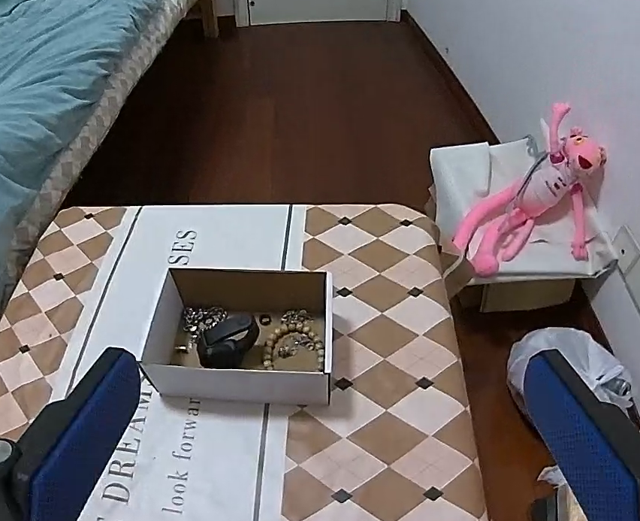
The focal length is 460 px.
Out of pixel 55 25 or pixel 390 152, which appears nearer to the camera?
pixel 55 25

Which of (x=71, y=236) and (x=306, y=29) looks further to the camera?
(x=306, y=29)

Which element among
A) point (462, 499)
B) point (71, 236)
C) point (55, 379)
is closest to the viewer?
point (462, 499)

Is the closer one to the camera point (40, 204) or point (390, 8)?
point (40, 204)

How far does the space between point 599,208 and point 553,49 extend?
1.390 feet

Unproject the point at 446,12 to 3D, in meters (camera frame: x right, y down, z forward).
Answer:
(0.538, -1.044, 1.715)

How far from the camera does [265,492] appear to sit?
392 mm

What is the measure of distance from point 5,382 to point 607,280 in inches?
43.25

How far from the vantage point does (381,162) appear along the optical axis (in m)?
1.479

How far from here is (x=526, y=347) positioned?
0.889 metres

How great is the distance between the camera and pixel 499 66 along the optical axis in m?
1.312

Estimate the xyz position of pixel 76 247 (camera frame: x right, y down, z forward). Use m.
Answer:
(-0.350, -0.012, 0.603)

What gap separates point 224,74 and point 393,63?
0.780 m

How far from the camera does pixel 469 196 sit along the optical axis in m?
1.040

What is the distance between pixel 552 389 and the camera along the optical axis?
0.095 metres

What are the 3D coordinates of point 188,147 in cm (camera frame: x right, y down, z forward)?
(-46.3, -39.0, 155.1)

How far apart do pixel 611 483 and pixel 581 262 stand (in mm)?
970

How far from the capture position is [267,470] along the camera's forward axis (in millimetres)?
408

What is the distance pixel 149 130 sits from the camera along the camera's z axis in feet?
5.359

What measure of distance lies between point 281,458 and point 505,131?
4.167ft

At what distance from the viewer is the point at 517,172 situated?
3.530ft

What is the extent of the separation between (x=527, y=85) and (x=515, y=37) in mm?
159

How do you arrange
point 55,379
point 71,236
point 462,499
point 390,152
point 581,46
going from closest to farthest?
point 462,499, point 55,379, point 71,236, point 581,46, point 390,152
